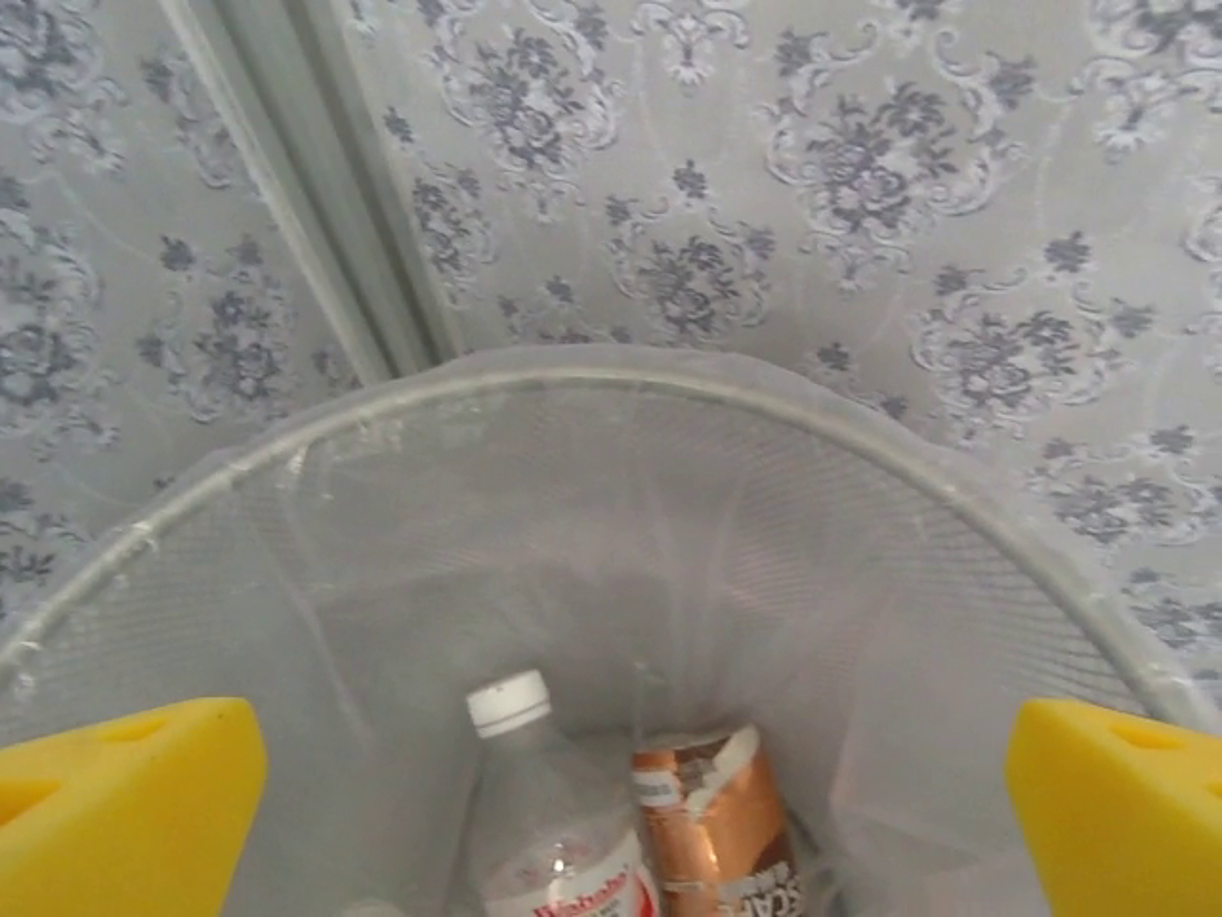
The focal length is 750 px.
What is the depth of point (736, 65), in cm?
21.1
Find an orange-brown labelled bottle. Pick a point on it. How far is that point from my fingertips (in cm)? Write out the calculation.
Where the fingertips would meet: at (630, 741), depth ≈ 9.3 cm
Orange-brown labelled bottle: at (707, 788), depth ≈ 30.3 cm
Forward = object depth − fingertip depth = 30.3 − 9.3 = 21.0 cm
Right of the fingertips ≈ 3.4 cm
Down from the fingertips ≈ 9.8 cm
Straight-line distance = √(forward² + right² + down²) = √(21.0² + 3.4² + 9.8²) = 23.4 cm
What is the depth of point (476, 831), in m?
0.290
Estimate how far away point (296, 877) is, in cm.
23.3
